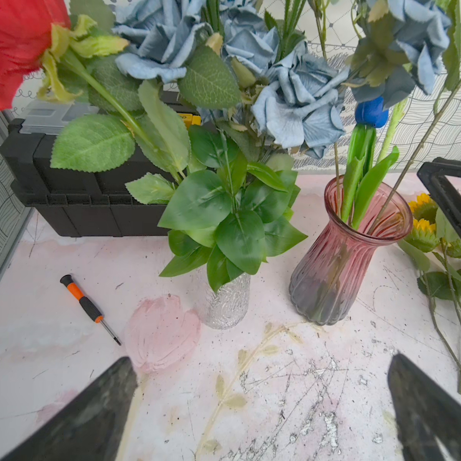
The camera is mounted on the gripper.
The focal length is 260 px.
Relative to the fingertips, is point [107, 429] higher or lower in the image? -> lower
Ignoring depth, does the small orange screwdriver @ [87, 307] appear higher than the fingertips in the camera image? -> yes
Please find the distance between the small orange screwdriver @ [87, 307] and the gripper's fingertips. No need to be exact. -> 0.39 meters
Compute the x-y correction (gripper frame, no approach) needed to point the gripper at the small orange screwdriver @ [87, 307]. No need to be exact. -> 0.26 meters to the left and 0.19 meters down
